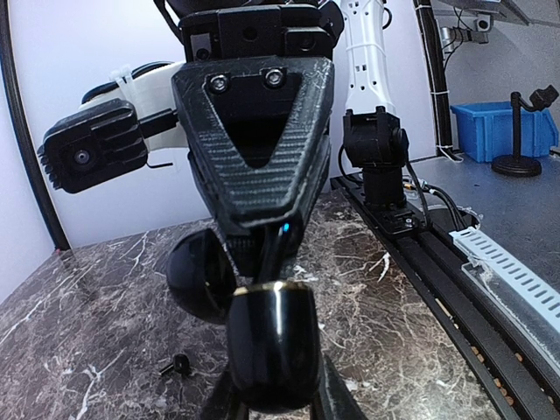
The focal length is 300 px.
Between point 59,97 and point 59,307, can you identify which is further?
point 59,97

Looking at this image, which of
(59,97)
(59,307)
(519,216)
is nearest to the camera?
(519,216)

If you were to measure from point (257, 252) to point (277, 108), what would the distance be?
6.0 cm

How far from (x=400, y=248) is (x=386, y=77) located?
230 mm

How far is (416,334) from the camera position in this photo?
218 millimetres

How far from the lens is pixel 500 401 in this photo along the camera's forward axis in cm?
13.3

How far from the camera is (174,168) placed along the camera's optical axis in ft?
2.09

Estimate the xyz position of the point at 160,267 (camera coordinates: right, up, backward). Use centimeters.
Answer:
(-17.4, -8.6, -43.8)

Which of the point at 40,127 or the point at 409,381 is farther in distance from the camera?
the point at 40,127

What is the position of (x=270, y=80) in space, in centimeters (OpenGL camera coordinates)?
(-0.1, 4.8, -10.4)

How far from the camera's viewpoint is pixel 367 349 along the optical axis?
22.0 cm

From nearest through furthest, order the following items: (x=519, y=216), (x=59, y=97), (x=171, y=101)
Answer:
(x=171, y=101), (x=519, y=216), (x=59, y=97)

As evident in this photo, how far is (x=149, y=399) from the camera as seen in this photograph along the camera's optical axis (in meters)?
0.21

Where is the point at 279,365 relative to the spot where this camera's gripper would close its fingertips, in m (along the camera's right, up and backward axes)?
(-0.001, 0.022, 0.036)

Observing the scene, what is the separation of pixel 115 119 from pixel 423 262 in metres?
0.32

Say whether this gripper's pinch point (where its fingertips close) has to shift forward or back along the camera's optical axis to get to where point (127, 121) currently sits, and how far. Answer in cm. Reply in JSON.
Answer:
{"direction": "forward", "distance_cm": 2.9}

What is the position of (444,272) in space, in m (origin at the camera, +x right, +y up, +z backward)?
(0.189, -0.067, -0.289)

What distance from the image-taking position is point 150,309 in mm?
337

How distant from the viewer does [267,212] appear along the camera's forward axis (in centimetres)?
6.9

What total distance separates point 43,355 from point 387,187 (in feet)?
1.71

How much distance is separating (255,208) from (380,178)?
380 millimetres

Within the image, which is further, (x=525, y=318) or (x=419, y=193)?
(x=419, y=193)

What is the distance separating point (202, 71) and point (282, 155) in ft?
0.18

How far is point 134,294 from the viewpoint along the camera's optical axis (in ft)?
1.24

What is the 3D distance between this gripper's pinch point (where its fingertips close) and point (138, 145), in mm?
114

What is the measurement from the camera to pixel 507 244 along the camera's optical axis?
27.8 centimetres

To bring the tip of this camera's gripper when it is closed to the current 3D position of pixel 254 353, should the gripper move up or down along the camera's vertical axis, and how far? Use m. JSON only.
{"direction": "up", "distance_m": 0.025}
